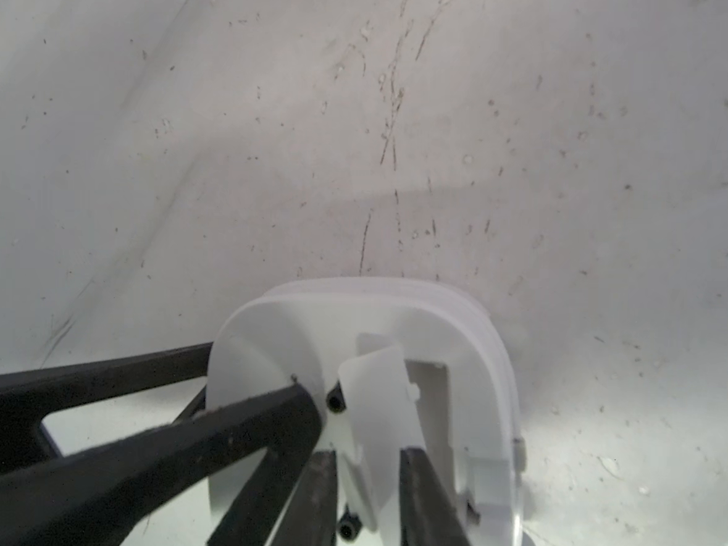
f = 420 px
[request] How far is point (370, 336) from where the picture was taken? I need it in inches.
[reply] Approx. 4 in
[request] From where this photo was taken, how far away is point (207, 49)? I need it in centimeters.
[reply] Approx. 17 cm
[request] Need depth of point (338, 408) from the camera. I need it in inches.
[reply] Approx. 4 in
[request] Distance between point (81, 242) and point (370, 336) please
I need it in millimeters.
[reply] Approx. 166 mm
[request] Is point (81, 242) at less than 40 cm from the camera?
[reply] Yep
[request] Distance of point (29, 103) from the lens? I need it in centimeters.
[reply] Approx. 21 cm
